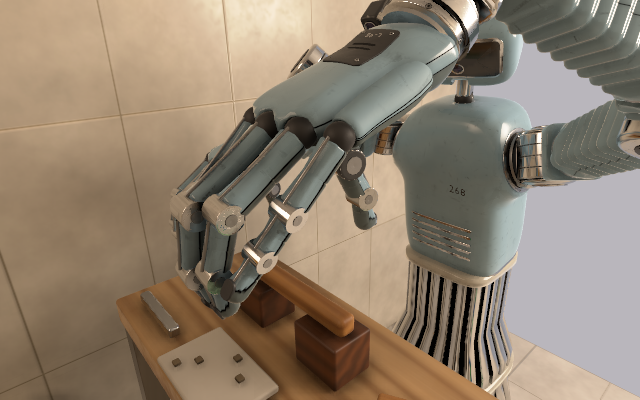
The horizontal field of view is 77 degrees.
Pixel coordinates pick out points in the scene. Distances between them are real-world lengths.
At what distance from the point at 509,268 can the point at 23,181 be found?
1101 millimetres

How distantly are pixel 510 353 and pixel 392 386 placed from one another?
56.1cm

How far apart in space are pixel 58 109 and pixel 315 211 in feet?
2.784

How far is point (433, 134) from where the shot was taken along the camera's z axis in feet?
2.678

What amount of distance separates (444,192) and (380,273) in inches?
42.33

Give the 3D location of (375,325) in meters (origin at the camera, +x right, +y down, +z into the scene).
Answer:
(0.105, 0.238, 0.763)

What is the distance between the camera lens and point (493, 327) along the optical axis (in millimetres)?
991

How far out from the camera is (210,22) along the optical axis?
3.412 ft

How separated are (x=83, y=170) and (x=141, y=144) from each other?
0.144m

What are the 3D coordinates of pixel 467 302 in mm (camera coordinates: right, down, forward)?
(341, 237, 932)

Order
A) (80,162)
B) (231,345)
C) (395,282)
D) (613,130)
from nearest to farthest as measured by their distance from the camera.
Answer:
(613,130) < (231,345) < (80,162) < (395,282)

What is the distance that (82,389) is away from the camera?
107.5 centimetres

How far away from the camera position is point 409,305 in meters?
1.040

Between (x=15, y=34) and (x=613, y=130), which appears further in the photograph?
(x=15, y=34)

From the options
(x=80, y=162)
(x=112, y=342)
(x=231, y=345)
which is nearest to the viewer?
(x=231, y=345)

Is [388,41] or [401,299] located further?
[401,299]

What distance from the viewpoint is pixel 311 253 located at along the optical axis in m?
1.519

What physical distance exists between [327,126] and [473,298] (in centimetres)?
81.1

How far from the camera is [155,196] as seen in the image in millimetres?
1067

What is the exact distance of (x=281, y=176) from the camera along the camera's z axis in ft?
0.687

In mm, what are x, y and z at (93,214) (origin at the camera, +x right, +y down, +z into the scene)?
(-550, 35, 978)

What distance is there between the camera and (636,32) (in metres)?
0.291
